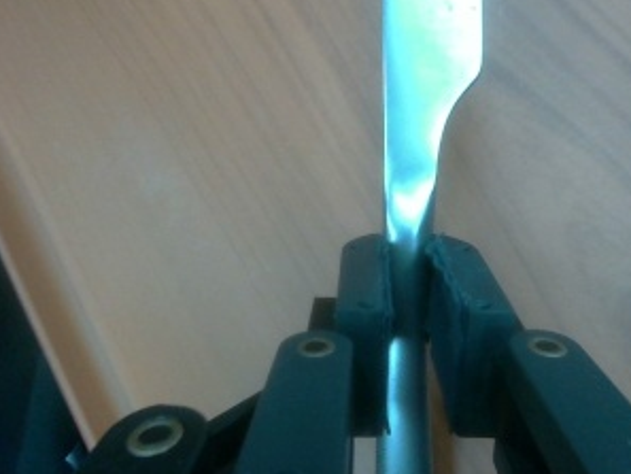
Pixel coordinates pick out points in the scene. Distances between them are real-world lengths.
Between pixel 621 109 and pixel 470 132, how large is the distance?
0.128 ft

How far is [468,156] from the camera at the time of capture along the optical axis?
126mm

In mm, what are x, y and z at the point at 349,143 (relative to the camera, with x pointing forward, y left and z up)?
(138, -11, 28)

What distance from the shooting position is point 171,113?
0.162 m

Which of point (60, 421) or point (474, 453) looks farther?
point (60, 421)

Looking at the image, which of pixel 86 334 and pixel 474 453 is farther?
pixel 86 334

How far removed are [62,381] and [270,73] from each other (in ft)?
0.382

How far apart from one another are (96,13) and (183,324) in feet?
0.388

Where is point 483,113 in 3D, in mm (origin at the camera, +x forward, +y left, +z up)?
(125, -47, 35)

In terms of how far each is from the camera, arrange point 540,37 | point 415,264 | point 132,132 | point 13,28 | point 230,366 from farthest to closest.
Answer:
point 13,28 → point 132,132 → point 230,366 → point 540,37 → point 415,264

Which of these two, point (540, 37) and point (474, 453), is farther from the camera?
point (540, 37)

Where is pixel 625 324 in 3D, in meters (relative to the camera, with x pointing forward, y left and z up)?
(0.107, -0.078, -0.022)

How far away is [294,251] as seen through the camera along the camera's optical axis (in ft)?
0.464

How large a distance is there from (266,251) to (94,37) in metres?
0.106

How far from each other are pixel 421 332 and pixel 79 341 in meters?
0.121

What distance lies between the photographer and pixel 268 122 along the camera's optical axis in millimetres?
149

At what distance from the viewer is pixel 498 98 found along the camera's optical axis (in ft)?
0.407

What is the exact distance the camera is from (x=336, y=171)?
0.139 meters

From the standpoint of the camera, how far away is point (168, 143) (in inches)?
6.34

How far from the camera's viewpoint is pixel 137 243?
162 mm

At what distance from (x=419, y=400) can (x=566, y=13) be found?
0.359 ft

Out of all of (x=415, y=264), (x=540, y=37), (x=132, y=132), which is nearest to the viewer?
(x=415, y=264)

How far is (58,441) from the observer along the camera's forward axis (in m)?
0.181
